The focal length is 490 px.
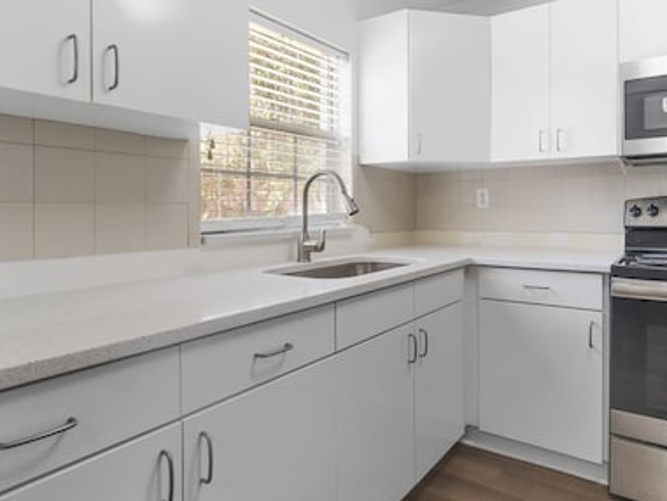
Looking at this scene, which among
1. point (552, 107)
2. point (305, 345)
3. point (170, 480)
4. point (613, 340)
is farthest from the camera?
point (552, 107)

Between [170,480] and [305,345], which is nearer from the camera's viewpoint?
[170,480]

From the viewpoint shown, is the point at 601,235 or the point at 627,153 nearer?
the point at 627,153

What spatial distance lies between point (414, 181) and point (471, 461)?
1603mm

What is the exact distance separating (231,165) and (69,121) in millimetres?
632

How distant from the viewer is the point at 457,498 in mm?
1934

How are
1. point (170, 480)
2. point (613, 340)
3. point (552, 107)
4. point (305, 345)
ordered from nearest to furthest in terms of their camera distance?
1. point (170, 480)
2. point (305, 345)
3. point (613, 340)
4. point (552, 107)

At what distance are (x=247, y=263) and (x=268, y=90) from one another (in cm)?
75

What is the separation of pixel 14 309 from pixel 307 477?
829mm

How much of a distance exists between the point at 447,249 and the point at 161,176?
5.05ft

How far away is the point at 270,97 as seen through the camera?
82.7 inches

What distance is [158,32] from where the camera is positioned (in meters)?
1.29

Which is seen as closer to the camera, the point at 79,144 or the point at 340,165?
the point at 79,144

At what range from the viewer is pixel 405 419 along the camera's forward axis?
71.0 inches

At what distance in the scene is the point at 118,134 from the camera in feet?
5.21

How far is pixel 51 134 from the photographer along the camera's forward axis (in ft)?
4.71

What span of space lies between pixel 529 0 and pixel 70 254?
2518 mm

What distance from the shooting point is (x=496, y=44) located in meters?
2.32

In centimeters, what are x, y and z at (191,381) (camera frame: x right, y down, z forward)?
(-29, 26, 107)

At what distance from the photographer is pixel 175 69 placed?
1.34 m

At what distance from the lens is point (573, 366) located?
76.9 inches

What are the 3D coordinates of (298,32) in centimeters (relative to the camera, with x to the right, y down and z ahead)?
(-15, -100, 216)

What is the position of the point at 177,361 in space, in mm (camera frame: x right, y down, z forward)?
(-306, 217, 1044)
